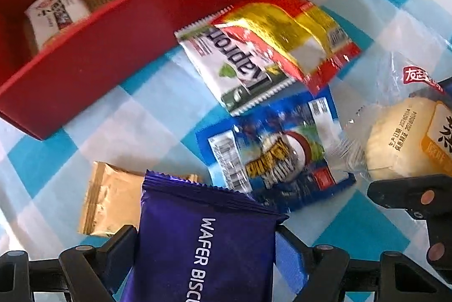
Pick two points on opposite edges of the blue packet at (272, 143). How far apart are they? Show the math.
True span ≈ 6.9 cm
Opposite edges: (260, 105), (294, 209)
Apparent span = √((294 − 260)² + (209 − 105)²) = 109 px
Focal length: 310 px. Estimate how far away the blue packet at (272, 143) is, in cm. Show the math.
Distance from the camera = focal length × true span ÷ apparent span = 310 × 6.9 ÷ 109 = 19.6 cm
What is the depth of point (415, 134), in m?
0.123
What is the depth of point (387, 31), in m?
0.218
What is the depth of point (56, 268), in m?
0.087
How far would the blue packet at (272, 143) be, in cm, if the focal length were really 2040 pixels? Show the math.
Distance from the camera = focal length × true span ÷ apparent span = 2040 × 6.9 ÷ 109 = 129.1 cm
